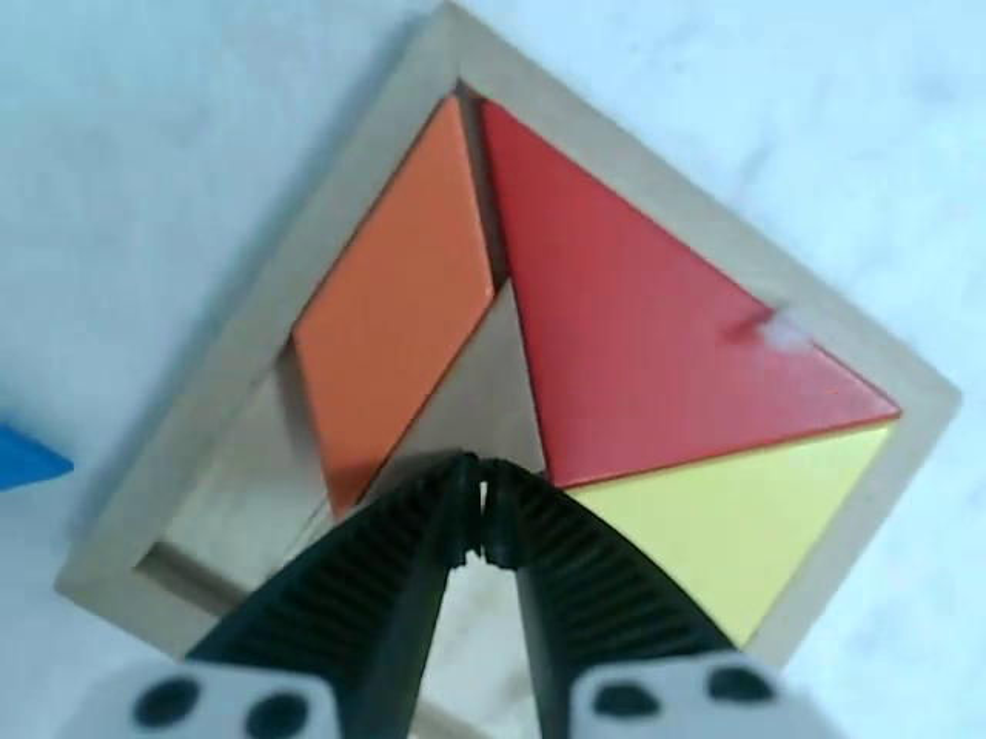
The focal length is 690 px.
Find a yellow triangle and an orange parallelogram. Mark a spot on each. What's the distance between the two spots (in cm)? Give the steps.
Yellow triangle: pixel (740, 516), depth ~ 12.6 cm
Orange parallelogram: pixel (402, 308), depth ~ 11.4 cm
Gap across the image ~ 7.0 cm
Depth gap = 12.6 - 11.4 = 1.2 cm
Straight-line distance = sqrt(gap across the image**2 + depth gap**2) = sqrt(7.0**2 + 1.2**2) = 7.1 cm
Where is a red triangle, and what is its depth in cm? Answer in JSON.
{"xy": [647, 341], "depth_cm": 11.9}
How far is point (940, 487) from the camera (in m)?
0.14
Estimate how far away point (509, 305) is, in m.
0.12
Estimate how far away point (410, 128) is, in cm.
10.9
